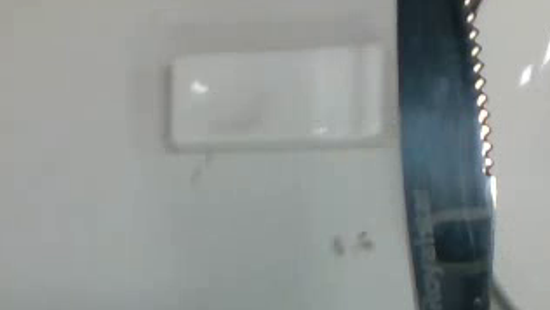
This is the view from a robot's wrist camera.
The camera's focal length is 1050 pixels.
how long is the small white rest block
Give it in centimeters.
close to 7.4 centimeters

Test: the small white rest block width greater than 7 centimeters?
no

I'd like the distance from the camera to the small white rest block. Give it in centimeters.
Looks like 34.9 centimeters.

